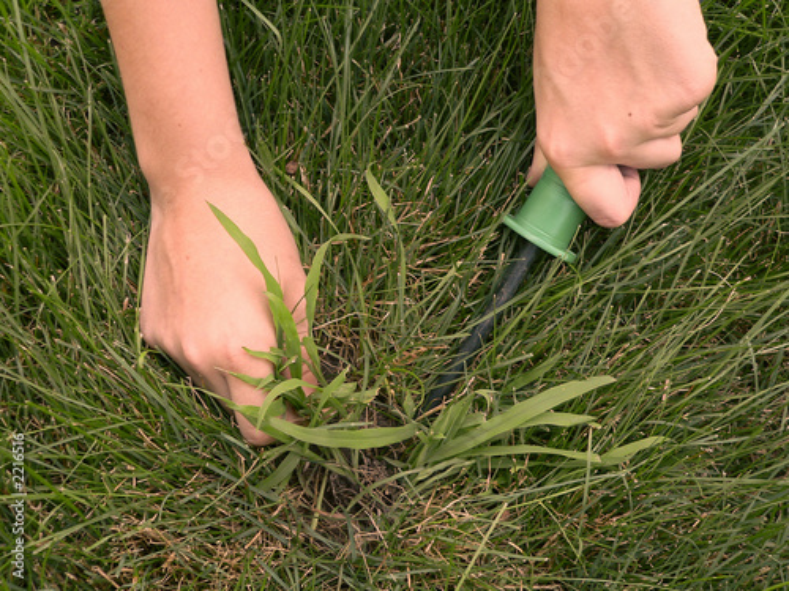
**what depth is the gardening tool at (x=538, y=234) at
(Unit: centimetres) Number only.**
62.1

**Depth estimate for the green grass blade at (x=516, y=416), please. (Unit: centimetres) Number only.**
57.0

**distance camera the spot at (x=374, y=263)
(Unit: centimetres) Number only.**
63.4

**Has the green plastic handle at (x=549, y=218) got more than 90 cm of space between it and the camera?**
no

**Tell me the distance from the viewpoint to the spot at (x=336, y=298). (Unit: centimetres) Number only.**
62.6

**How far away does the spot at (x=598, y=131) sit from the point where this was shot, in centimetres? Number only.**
58.8

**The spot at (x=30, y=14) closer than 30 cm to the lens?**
no

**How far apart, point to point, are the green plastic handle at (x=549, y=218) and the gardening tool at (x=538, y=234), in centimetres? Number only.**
1.1

